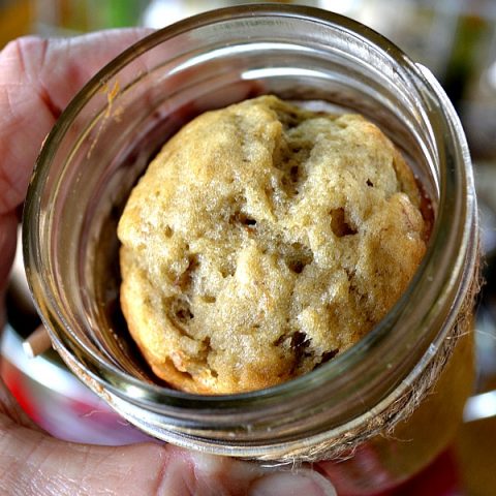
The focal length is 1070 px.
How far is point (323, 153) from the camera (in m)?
0.22
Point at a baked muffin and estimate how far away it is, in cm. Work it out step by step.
Pixel: (265, 245)
Endpoints: (136, 342), (395, 148)
Apparent size = √((395 - 136)² + (342 - 148)²) = 324 px
Real size ≈ 6.4 cm
Distance = focal length × real size / apparent size = 1070 × 6.4 / 324 = 21.1 cm
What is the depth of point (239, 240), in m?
0.21
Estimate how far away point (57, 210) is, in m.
0.23
